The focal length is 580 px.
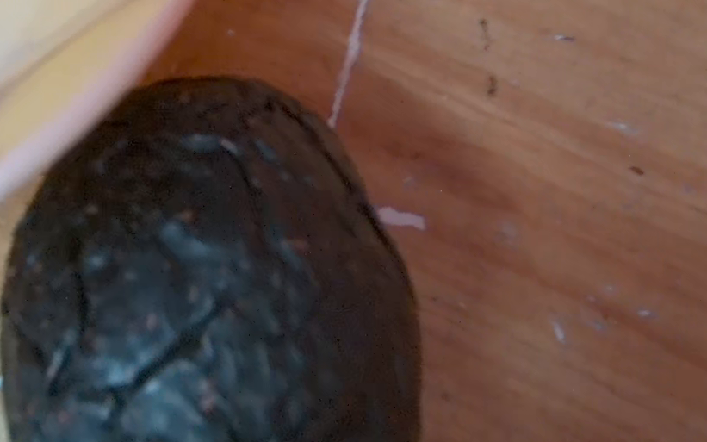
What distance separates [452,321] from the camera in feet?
0.399

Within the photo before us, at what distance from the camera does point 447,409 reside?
11.8 centimetres

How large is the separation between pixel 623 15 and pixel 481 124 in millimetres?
42

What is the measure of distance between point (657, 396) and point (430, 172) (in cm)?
5.9

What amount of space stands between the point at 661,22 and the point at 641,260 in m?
0.052

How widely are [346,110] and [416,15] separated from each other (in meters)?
0.027

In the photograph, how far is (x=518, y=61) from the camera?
0.137 metres

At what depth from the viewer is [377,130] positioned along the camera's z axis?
0.418 feet

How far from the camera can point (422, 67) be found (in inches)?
5.23

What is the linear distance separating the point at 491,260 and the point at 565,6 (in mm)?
59

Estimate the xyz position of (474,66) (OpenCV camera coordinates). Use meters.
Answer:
(0.025, -0.032, 0.135)

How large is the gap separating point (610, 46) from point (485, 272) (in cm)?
5.8

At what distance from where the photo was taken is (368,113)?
128mm

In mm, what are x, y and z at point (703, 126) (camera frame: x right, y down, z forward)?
(73, -19, 141)

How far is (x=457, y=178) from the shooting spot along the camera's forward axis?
0.422 ft

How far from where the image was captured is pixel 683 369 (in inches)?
5.04

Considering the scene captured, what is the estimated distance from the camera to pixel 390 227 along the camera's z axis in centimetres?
12.3

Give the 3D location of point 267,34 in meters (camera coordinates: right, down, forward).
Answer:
(-0.020, -0.039, 0.128)
